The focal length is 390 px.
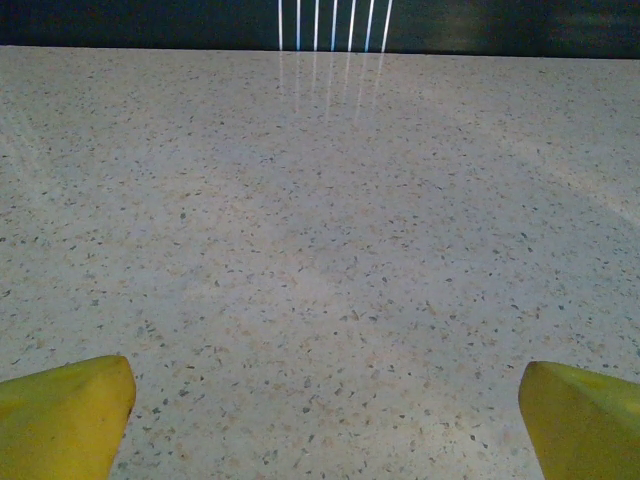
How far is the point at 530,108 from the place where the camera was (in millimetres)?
355

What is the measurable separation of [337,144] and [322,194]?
0.061 metres

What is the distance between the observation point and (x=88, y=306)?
19.4 centimetres

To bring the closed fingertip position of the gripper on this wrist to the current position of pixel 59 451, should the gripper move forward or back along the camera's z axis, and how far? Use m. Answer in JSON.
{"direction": "back", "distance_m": 0.022}

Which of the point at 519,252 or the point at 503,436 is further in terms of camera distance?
the point at 519,252

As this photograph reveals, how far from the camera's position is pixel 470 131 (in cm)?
32.2

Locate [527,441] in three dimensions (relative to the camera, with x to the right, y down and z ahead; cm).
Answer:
(8.7, 8.4, 16.1)

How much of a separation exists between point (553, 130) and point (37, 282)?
390 mm

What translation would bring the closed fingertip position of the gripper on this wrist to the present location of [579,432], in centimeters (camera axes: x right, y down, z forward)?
(4.8, 0.2, -2.0)

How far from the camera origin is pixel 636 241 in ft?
0.800

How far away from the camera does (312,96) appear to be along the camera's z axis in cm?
35.1

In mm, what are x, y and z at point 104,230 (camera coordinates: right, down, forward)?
(-128, -5, 229)

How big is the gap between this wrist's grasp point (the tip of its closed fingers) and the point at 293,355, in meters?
0.092

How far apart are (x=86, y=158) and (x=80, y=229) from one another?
7.3cm

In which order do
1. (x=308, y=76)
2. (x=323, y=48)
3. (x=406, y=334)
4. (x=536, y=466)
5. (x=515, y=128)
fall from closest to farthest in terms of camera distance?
(x=536, y=466)
(x=406, y=334)
(x=515, y=128)
(x=308, y=76)
(x=323, y=48)

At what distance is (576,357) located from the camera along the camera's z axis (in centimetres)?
18.8

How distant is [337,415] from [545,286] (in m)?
0.138

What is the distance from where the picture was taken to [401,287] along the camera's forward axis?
21.1 cm

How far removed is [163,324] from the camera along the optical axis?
190 millimetres

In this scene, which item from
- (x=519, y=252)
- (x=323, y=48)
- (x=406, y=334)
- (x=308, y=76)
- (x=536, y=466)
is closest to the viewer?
(x=536, y=466)

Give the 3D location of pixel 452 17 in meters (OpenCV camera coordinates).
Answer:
(0.141, -0.236, 0.409)

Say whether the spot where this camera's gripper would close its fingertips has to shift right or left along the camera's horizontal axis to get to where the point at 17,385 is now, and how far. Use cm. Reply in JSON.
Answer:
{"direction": "left", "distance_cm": 6.1}

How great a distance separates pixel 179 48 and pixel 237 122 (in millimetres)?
174

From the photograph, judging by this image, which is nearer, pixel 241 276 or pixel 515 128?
pixel 241 276

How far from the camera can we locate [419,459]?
0.154m

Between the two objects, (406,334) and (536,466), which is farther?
(406,334)

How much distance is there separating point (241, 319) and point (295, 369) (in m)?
0.038
